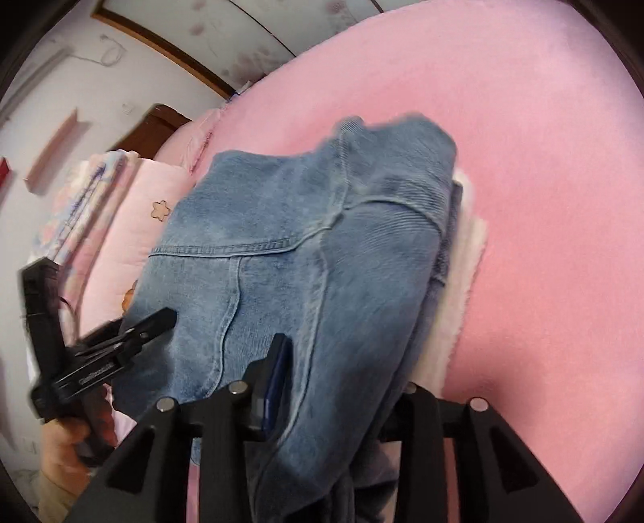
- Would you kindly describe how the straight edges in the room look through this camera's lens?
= The view has a wide-angle, fisheye look, with the scene curving and tilting and dark corners at the edges.
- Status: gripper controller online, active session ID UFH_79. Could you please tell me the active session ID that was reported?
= UFH_79
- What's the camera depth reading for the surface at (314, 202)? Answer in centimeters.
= 12.2
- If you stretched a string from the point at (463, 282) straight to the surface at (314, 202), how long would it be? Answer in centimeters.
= 10.4
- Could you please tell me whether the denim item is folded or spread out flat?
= Folded
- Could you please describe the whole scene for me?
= A black gripper is at the bottom of the view, in front of a folded blue denim item above a pink bed. Pink pillows and patterned fabric are at the left near a pale wall, and a hand holding another black device is visible at the lower left.
